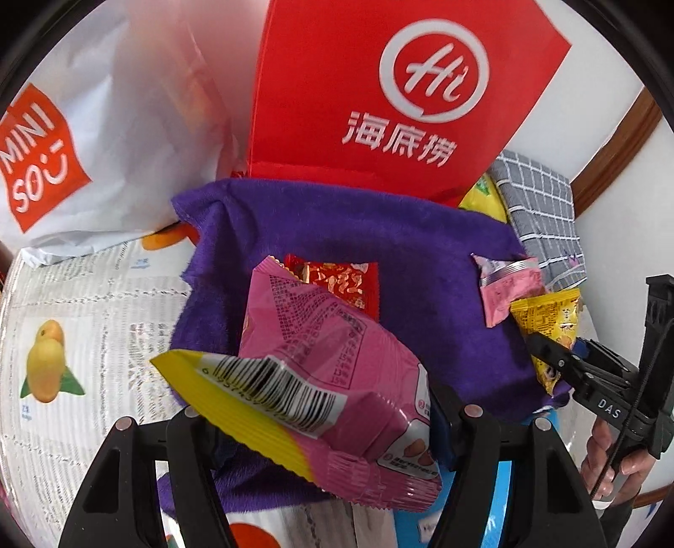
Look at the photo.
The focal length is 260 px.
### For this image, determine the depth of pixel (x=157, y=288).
152 mm

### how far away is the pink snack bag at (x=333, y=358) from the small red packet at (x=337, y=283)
93 mm

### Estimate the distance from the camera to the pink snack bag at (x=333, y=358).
76 mm

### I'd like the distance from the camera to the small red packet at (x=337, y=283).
166 mm

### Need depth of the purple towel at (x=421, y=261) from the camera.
225 mm

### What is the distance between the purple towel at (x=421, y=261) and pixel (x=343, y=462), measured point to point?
194 mm

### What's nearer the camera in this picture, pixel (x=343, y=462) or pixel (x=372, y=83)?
pixel (x=343, y=462)

